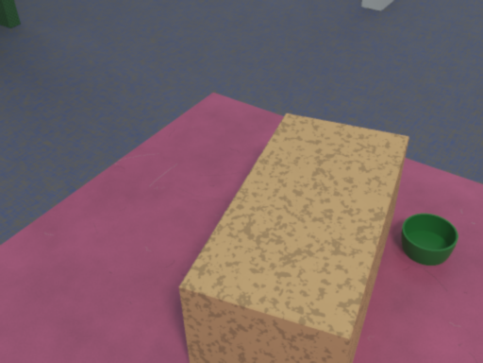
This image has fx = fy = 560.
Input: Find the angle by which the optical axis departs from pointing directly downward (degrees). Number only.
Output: 51
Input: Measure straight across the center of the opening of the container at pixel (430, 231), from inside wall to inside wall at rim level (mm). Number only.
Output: 32
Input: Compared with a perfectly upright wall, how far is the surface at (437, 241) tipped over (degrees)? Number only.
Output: 89
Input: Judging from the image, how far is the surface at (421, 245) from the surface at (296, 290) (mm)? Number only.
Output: 146
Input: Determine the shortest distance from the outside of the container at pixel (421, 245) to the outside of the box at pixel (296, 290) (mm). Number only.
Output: 8
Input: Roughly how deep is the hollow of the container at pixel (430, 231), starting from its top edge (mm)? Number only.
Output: 13
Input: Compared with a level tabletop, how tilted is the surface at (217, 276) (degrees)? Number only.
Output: 0
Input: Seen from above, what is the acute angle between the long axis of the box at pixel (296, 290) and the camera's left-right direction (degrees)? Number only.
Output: 68
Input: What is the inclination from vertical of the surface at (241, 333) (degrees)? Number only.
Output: 0
